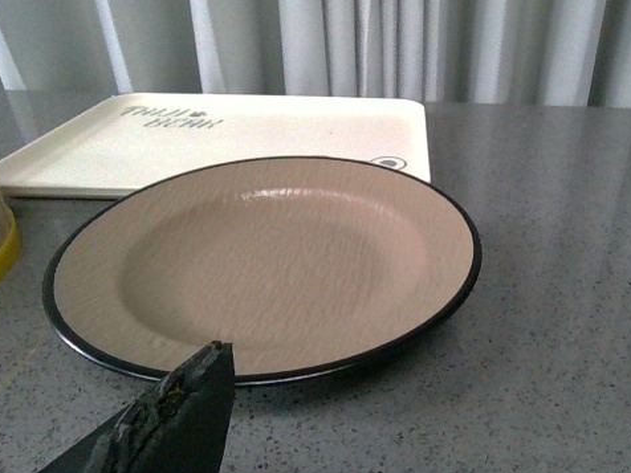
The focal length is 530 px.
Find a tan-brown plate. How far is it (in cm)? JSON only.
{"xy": [309, 262], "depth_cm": 32.1}
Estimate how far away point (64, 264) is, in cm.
26.3
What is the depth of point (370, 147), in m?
0.549
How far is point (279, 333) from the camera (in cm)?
26.3
